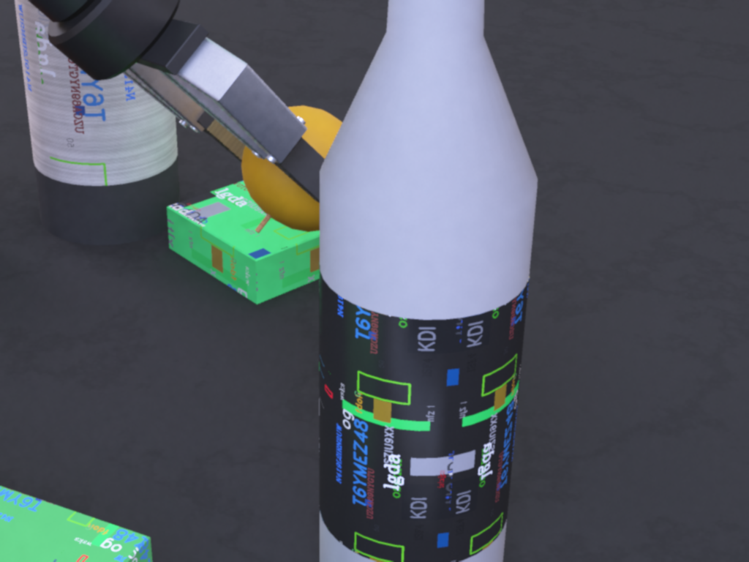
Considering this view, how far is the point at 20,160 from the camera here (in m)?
0.90

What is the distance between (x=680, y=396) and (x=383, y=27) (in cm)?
58.7

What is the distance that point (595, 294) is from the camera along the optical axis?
2.490 ft

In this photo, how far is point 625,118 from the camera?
99.0 cm

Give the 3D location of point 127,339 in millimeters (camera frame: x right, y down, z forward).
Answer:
(-133, 32, 706)

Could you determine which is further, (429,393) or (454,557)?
(454,557)

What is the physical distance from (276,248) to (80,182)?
13.2 cm

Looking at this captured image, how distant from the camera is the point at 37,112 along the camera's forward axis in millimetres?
769

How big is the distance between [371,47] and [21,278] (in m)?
0.45

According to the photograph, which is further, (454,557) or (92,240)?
(92,240)

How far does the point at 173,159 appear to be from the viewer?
80.9cm

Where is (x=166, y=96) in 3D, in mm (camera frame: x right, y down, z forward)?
(-100, -89, 632)

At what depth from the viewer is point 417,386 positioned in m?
0.46

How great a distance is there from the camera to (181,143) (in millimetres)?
933

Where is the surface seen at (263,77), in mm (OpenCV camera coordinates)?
(-89, -163, 1050)

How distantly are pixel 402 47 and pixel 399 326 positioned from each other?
0.09 meters

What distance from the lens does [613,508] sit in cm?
59.1

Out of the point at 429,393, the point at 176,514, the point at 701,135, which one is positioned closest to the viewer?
the point at 429,393

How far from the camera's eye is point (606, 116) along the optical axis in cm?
99.3

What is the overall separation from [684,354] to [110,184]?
1.135 feet

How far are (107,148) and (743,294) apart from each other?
1.251ft

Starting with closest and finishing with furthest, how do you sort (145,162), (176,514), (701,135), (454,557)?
(454,557), (176,514), (145,162), (701,135)
